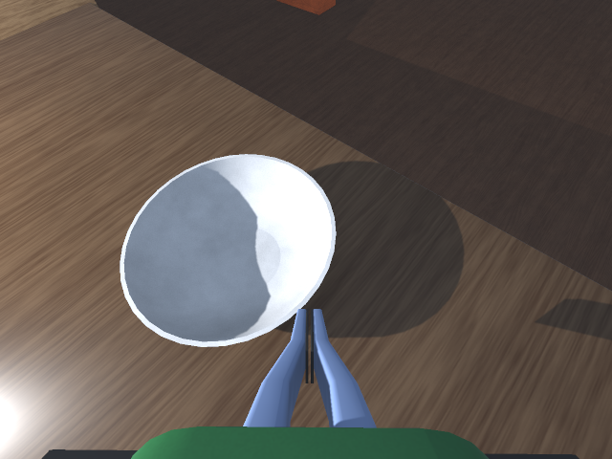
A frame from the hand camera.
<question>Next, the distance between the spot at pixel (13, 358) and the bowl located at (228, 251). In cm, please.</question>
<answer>18.6 centimetres</answer>
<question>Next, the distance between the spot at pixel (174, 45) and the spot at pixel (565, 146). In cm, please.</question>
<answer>235.5 centimetres</answer>
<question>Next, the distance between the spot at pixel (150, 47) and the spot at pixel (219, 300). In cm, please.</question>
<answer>46.8 centimetres</answer>
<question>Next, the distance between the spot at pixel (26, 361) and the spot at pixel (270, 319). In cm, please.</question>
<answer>20.2 centimetres</answer>
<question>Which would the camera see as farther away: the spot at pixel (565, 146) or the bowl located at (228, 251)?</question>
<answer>the spot at pixel (565, 146)</answer>
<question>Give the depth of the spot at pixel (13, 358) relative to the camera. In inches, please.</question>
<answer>8.9 inches</answer>
